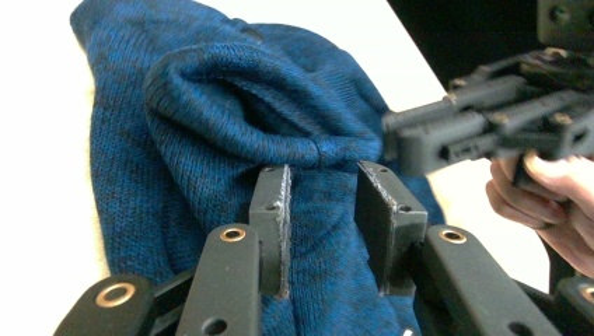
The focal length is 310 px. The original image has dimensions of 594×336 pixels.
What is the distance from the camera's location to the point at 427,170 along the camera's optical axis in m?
0.138

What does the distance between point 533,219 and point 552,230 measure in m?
0.018

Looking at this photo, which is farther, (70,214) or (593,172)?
(593,172)

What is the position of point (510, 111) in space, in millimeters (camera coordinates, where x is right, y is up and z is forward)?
(97, 26, 137)

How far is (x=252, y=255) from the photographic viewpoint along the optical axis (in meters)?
0.064

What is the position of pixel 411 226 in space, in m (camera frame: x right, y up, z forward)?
(0.028, -0.014, 0.073)

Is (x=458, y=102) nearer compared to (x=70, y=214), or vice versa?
(x=70, y=214)

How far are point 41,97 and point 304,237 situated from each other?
10.2cm

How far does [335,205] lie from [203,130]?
60mm

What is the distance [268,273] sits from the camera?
0.076 metres

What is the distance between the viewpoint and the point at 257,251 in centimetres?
6.6

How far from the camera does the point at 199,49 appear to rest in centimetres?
9.3

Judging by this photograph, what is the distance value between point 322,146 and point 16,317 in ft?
0.335

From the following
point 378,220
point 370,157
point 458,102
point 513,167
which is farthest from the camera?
point 513,167

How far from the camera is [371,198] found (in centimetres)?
8.7

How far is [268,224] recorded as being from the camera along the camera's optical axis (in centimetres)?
7.5

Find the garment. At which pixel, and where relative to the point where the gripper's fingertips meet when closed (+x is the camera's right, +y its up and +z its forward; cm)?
(210,119), offset (-3.6, 2.2, -2.1)

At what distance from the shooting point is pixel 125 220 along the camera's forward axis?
10.3 centimetres
